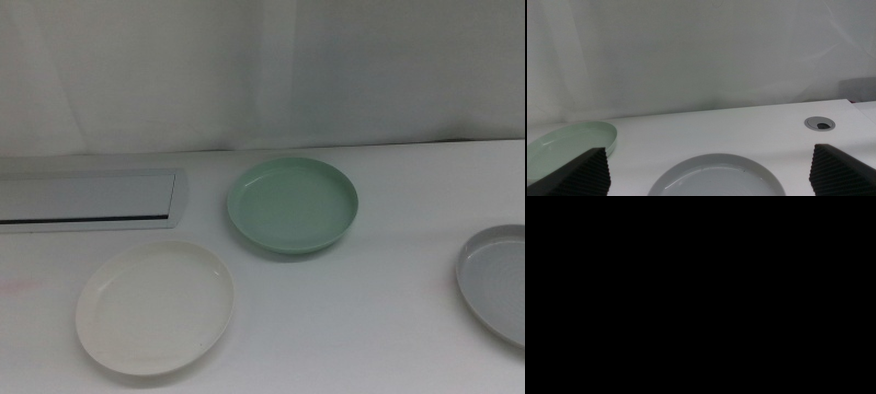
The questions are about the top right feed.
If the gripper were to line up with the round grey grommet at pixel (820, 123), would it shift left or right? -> right
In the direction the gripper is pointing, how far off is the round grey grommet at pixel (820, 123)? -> approx. 354 millimeters
